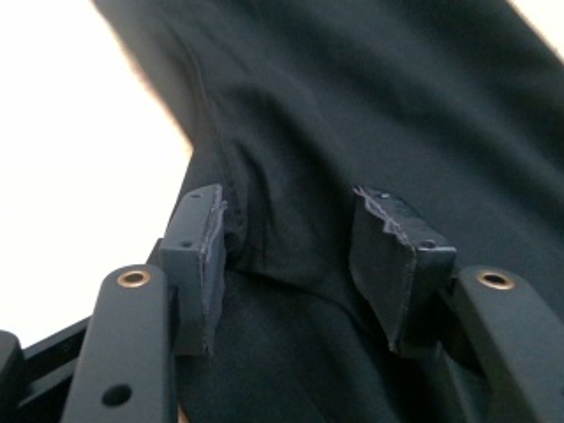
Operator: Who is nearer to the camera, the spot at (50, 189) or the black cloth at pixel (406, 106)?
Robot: The closer one is the spot at (50, 189).
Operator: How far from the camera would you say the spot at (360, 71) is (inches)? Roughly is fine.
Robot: Depth: 7 inches.
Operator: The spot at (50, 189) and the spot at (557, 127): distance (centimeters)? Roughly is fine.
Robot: I'd say 22 centimeters.
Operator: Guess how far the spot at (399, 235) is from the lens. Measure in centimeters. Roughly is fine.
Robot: 9 centimeters.
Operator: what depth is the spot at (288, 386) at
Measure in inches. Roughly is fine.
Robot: I'd say 4 inches.
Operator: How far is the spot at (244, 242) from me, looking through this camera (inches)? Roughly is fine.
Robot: It's roughly 5 inches from the lens.
